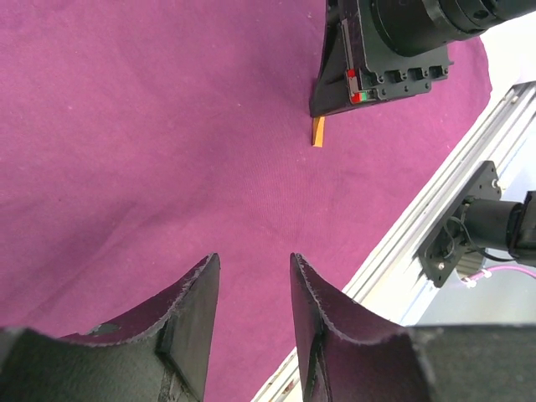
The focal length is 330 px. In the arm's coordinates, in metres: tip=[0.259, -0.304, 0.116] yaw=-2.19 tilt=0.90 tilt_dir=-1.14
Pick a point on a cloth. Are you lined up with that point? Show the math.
Cloth: at (157, 151)
Spot straight below the gripper: (185, 226)
Gap right in the image ≈ -0.019 m
Gap up in the image ≈ 0.053 m
Image right, in the arm's axes = (cos(yaw), sin(yaw)) = (cos(-2.19), sin(-2.19)) = (-0.580, -0.814)
Image up, in the arm's axes = (-sin(yaw), cos(yaw)) = (0.814, -0.580)
Move = gap right × image right + gap up × image up = -0.019 × (-0.580, -0.814) + 0.053 × (0.814, -0.580) = (0.054, -0.015) m
Goal = tip + move = (0.259, -0.304) + (0.054, -0.015) = (0.313, -0.319) m
Distance to move = √(0.054² + (-0.015)²) = 0.056 m
Lined up (within 0.02 m)? 0.056 ≥ 0.02, so no
